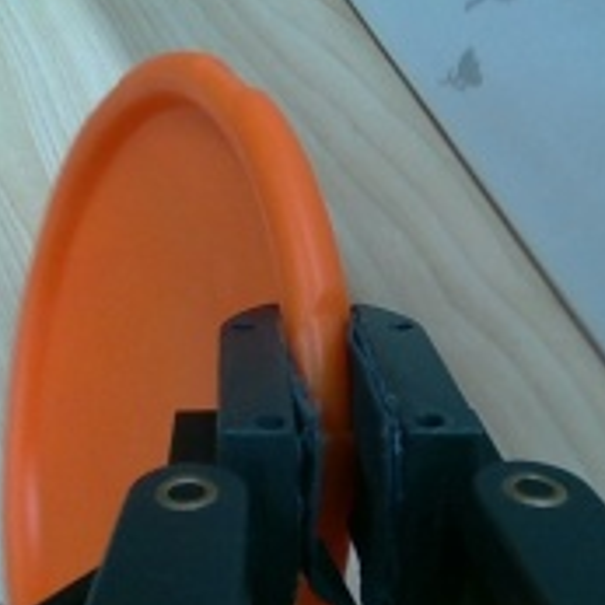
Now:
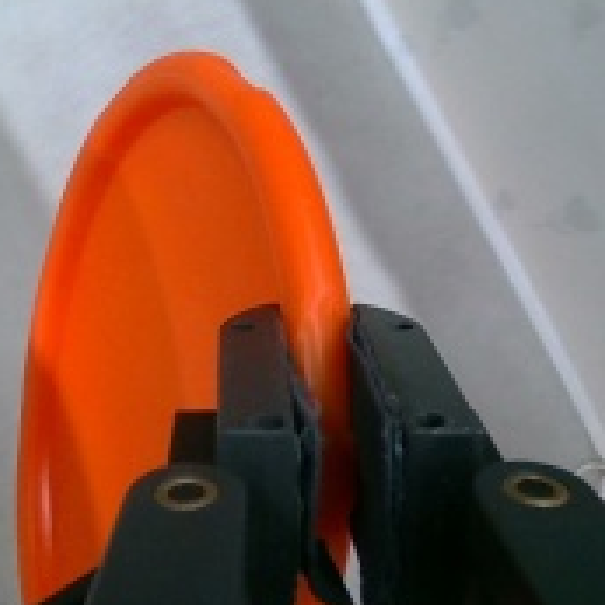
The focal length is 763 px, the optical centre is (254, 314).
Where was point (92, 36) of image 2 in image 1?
out of view
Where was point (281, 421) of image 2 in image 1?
on the gripper
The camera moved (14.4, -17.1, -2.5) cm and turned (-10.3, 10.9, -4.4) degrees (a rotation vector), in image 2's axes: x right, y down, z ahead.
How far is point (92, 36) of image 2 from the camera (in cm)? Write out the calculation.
Same point in image 1: out of view, so can't triangulate
Estimated depth ≈ 32.8 cm
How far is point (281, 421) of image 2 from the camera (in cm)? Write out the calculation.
Same point in image 1: it moves with the camera, so can't triangulate
Estimated depth ≈ 8.1 cm
